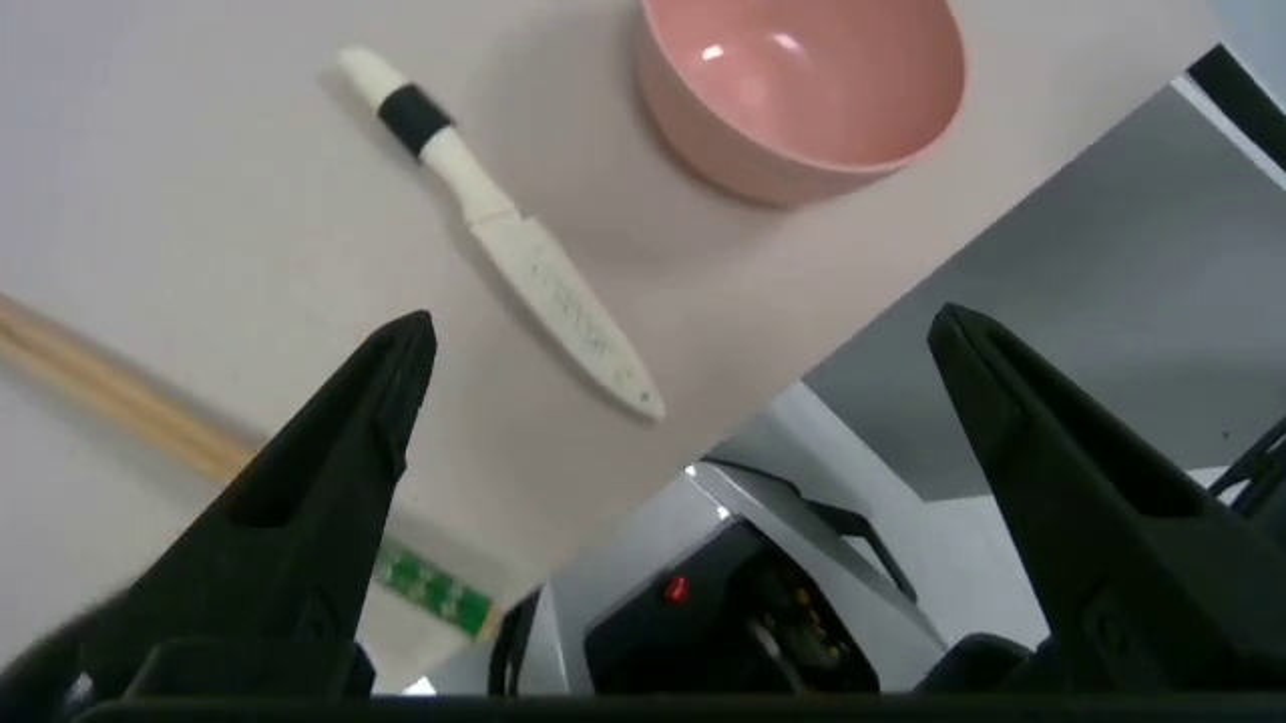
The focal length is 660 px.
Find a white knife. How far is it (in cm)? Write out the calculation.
Position in the image: (525, 252)
Endpoints: (362, 48), (658, 418)
Apparent span = sqrt((658 - 362)^2 + (418 - 48)^2) = 474 px
True span: about 21.2 cm
Distance = focal length * true span / apparent span = 660 * 21.2 / 474 = 29.5 cm
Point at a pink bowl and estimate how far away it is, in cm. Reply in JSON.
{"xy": [806, 89], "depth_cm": 34.2}
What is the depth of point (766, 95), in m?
0.343
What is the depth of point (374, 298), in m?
0.273
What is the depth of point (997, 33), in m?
0.419
